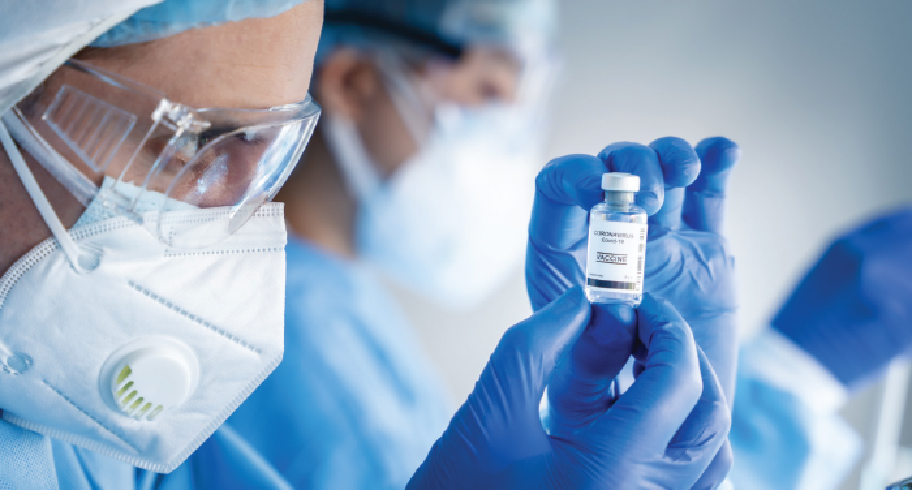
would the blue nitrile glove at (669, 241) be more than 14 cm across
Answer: No.
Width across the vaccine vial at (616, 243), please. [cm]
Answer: 1.8 cm.
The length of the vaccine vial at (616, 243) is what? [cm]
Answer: 4.1 cm.
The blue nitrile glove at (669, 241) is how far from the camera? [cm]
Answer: 25.1 cm.
